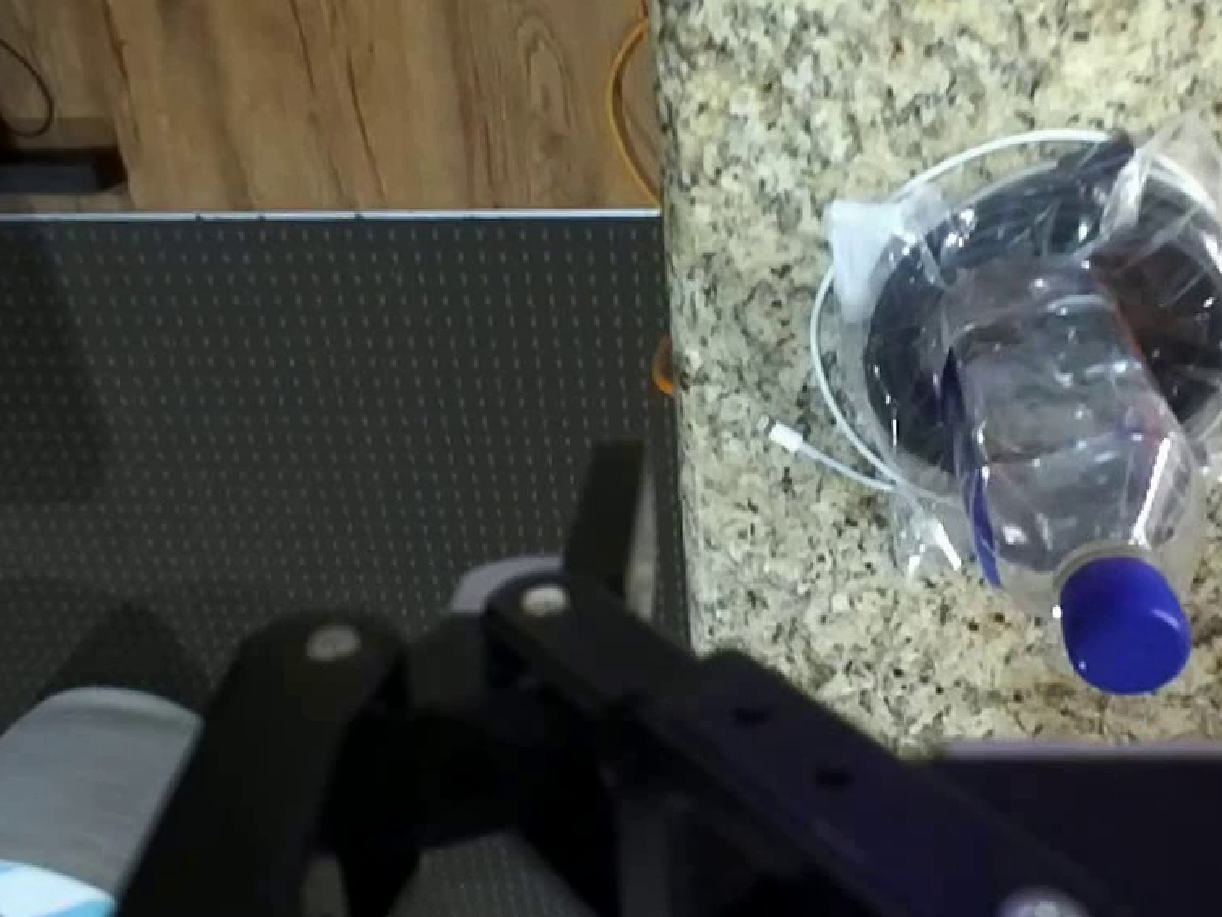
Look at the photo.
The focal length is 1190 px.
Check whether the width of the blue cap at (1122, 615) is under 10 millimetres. Nope
